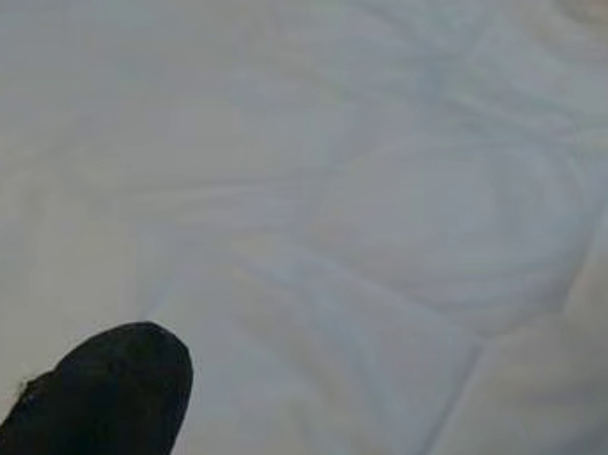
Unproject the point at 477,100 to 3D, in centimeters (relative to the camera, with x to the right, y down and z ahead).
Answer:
(8.3, -6.1, 35.3)

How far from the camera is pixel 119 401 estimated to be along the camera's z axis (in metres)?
0.078

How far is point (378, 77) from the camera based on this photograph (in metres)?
0.369

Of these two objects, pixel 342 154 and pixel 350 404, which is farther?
pixel 342 154

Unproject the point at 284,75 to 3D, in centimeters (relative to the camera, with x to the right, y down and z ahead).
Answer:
(-0.9, -7.5, 37.7)

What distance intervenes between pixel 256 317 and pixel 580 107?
7.26 inches

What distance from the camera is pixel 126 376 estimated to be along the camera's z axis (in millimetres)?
84

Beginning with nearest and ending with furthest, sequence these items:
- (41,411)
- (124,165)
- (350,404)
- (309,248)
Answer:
1. (41,411)
2. (350,404)
3. (309,248)
4. (124,165)

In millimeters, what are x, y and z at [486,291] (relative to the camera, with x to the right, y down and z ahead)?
(74, 26, 291)

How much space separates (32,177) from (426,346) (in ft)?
0.644

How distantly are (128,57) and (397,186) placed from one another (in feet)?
0.549

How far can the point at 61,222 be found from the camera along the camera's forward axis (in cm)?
32.7

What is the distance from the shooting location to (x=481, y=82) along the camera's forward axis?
0.361m

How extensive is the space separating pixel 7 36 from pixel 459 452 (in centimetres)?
32.8

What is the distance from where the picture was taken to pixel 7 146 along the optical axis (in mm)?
362

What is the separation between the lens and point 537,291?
29.0 cm

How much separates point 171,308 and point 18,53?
196 millimetres

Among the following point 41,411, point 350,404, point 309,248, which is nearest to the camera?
point 41,411

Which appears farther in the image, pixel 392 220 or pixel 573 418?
pixel 392 220

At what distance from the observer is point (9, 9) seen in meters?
0.437

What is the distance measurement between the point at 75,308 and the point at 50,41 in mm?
181

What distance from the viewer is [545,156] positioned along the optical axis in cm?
32.7

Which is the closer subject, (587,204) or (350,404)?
(350,404)
